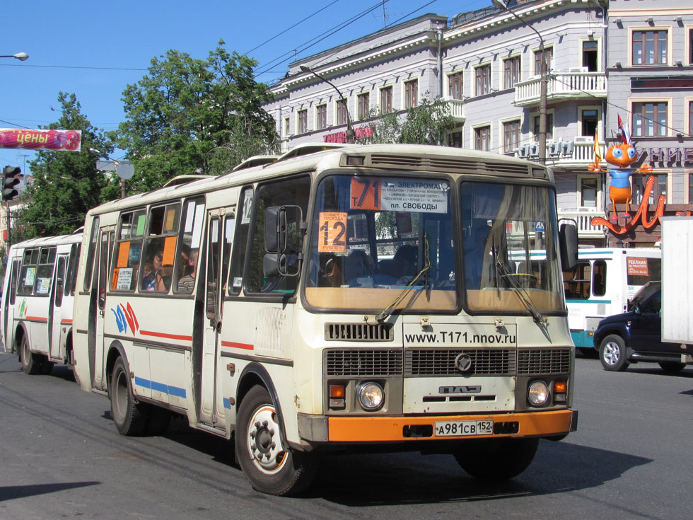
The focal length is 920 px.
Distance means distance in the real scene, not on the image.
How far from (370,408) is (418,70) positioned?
43046mm

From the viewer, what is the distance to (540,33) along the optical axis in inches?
1703

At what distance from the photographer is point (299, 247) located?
6.92m

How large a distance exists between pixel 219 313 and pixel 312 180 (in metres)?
1.98

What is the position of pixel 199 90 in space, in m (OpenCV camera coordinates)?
(-8.66, -9.92, 53.78)

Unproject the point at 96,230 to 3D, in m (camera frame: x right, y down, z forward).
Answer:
(-3.43, -0.41, 12.57)

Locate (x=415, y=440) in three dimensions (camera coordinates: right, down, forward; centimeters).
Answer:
(50, 131, 666)

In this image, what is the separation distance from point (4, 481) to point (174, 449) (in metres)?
2.17

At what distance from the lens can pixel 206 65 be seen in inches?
2138

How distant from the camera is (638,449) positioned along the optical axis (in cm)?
1000

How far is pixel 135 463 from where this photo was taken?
8945 millimetres

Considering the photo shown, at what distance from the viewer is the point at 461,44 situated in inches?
1844

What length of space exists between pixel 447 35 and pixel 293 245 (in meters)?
41.9

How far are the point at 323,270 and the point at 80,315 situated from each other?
6.65 meters

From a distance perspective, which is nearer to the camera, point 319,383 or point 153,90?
point 319,383

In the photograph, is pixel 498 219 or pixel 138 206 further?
pixel 138 206

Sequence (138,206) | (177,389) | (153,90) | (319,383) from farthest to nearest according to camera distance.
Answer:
(153,90), (138,206), (177,389), (319,383)

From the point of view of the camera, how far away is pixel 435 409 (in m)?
6.79

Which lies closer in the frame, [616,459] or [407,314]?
[407,314]

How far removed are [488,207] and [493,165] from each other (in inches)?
14.5

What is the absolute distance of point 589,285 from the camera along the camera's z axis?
24625 millimetres

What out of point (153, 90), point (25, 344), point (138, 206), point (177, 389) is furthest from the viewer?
point (153, 90)

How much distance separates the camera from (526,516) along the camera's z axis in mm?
6754
